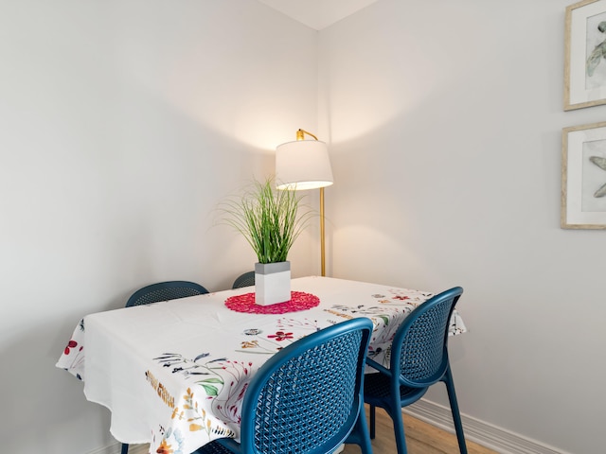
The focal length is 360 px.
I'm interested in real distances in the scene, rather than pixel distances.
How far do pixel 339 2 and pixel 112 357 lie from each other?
235 cm

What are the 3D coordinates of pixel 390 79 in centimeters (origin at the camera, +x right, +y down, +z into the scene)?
(54, -90, 223)

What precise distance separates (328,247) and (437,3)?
163 cm

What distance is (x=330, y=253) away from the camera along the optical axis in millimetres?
2650

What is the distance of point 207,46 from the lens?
6.75 ft

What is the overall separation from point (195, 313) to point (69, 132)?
98cm

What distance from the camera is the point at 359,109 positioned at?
241cm

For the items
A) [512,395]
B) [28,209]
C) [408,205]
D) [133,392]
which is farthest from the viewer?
[408,205]

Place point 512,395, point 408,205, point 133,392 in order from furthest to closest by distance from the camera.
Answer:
point 408,205
point 512,395
point 133,392

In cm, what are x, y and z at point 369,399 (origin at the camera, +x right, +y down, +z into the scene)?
(25, 65, 136)

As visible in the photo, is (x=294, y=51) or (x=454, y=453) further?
(x=294, y=51)

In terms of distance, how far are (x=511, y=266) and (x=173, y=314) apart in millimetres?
1555

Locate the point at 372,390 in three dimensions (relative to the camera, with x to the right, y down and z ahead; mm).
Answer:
(269, 632, 1403)

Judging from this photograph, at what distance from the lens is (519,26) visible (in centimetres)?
169

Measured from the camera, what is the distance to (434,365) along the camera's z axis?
1.44m

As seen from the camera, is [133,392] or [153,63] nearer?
[133,392]

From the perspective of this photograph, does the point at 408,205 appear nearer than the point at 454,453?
No

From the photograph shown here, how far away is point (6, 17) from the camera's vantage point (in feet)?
4.69

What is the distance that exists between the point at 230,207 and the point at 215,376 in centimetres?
139

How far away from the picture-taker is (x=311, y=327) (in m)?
1.25

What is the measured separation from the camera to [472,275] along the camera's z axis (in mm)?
1891

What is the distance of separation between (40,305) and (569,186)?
2.31 meters

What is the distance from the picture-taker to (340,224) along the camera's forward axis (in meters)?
2.57
